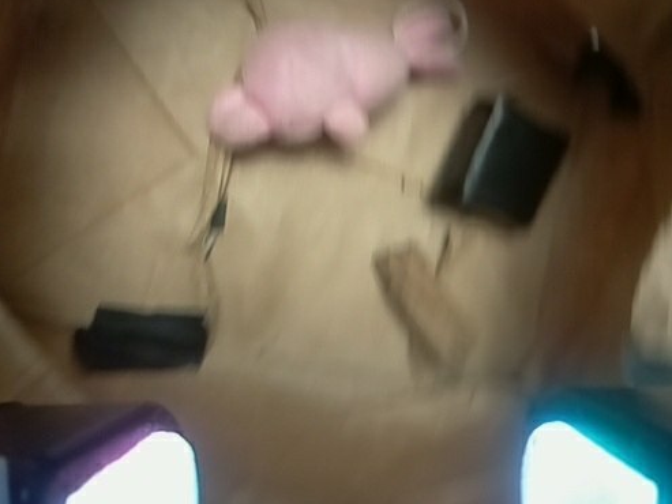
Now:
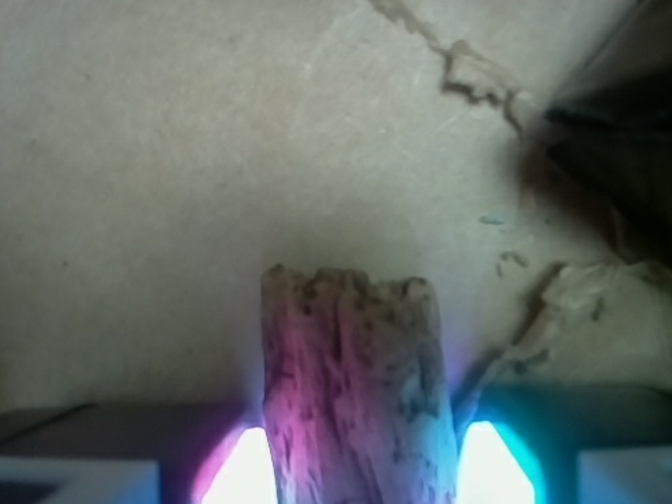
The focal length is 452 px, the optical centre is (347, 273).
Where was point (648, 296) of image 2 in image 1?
[475, 231]
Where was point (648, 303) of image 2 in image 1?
[476, 233]
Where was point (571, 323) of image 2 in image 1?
[455, 245]
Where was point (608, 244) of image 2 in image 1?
[459, 220]
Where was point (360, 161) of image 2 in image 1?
[385, 215]
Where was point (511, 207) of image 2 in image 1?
[429, 217]
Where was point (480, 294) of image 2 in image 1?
[427, 243]
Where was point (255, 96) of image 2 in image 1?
[352, 205]
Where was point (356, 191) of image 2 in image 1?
[386, 224]
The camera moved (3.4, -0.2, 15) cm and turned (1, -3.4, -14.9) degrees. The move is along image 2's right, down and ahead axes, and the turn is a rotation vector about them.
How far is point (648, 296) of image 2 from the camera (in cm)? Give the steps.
Same point in image 1: (475, 231)
Lens distortion: too large to triangulate
Depth by eye ≈ 6.1 cm
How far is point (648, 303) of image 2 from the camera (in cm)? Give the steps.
Same point in image 1: (476, 233)
Lens distortion: too large to triangulate
Depth by eye ≈ 6.2 cm
